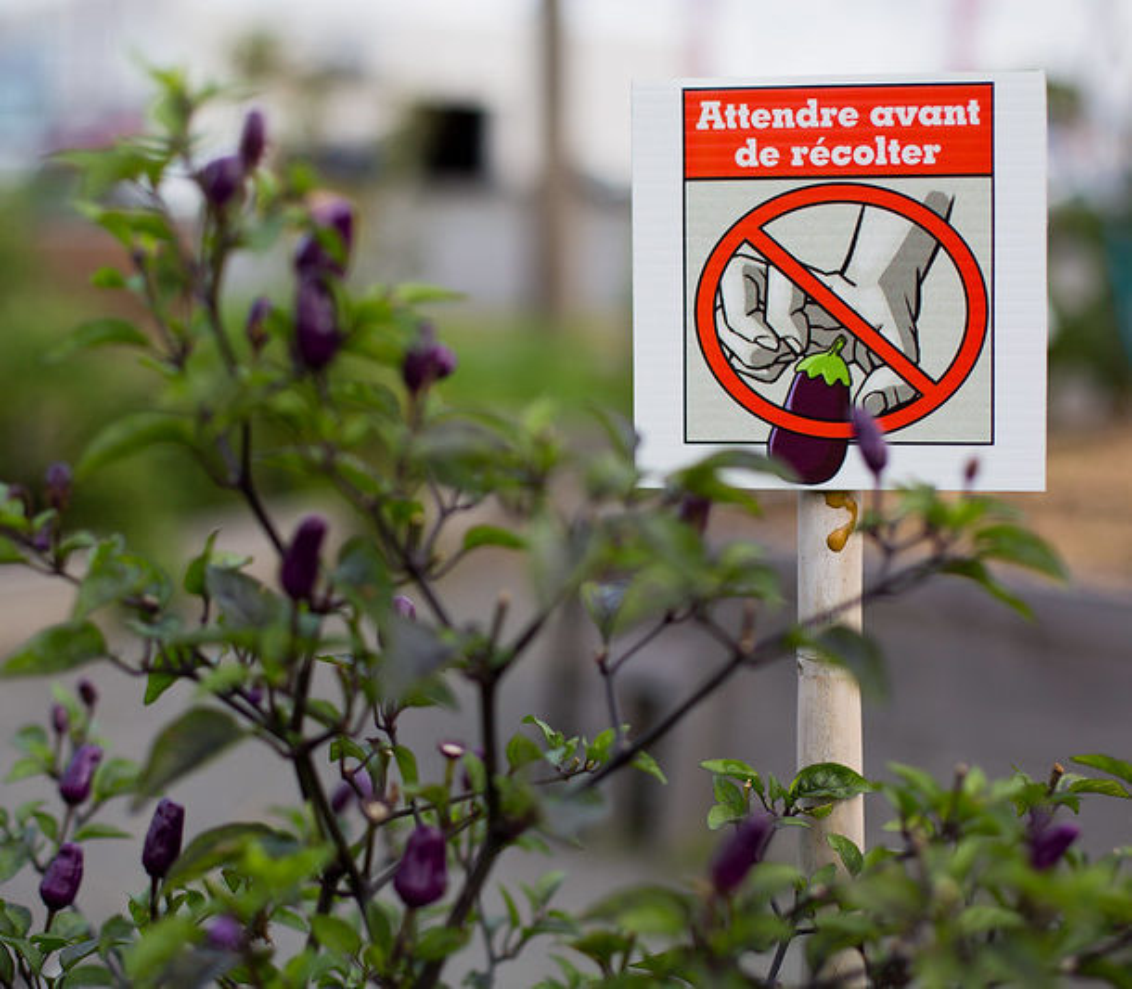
depth to the sign: 30.2 in.
lens-to-wooden stake distance: 31.1 in.
d(the sign at pixel (841, 273), the spot at pixel (680, 390)): 2.8 in.
depth of the spot at pixel (813, 245): 30.2 in.
the spot at pixel (776, 320) → the wooden stake at pixel (824, 678) length: 5.3 in.
